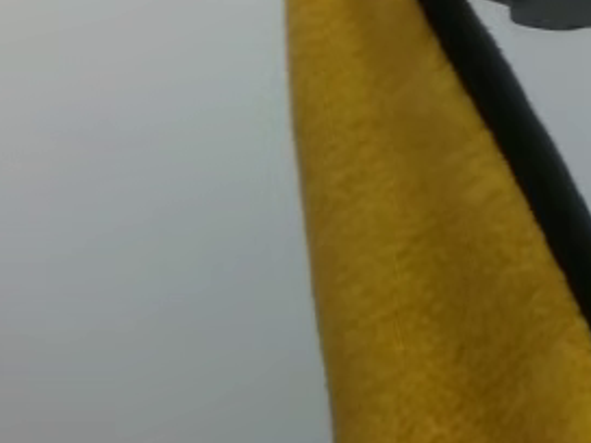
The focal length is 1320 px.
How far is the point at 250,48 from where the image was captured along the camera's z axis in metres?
0.613

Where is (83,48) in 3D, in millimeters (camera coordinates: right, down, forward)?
(-87, -71, 564)

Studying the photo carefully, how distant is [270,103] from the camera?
61.4 cm

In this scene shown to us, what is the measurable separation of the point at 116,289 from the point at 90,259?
17 mm

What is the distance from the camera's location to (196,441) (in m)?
0.560

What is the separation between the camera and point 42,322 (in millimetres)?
531

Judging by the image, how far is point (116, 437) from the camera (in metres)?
0.539

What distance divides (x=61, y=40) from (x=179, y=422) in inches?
6.50

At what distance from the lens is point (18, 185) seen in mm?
536

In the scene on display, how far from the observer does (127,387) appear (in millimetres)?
546

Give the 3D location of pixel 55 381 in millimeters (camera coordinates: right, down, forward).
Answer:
(-95, 64, 529)

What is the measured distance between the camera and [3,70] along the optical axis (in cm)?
54.2

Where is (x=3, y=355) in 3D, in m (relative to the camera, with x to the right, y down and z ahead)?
(-0.113, 0.052, 0.519)

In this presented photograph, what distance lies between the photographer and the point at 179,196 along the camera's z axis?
0.578 meters
